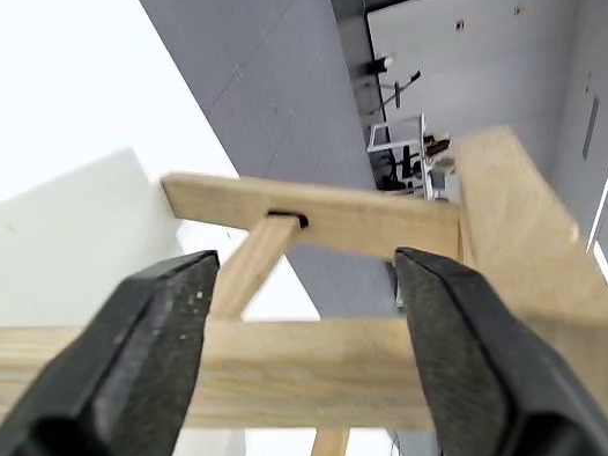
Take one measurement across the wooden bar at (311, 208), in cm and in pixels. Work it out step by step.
True size ~ 3.5 cm
Edges: (306, 242), (315, 186)
Apparent size = sqrt((315 - 306)**2 + (242 - 186)**2) = 57 px
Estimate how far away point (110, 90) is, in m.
0.22
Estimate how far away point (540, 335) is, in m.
0.07
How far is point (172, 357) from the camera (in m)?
0.07
